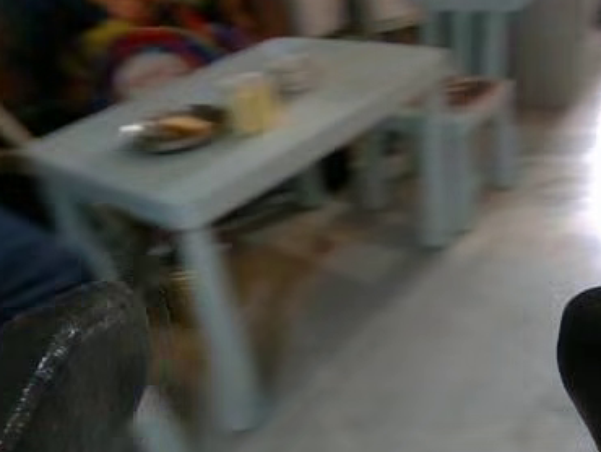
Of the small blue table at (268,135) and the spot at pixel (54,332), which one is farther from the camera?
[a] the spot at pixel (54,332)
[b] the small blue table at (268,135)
b
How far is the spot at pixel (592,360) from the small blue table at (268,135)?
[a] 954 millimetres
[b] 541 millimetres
a
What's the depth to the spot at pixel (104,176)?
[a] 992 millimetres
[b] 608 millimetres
a
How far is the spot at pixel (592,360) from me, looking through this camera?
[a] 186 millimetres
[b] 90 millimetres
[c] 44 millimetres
b
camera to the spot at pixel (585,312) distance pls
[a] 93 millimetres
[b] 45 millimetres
a
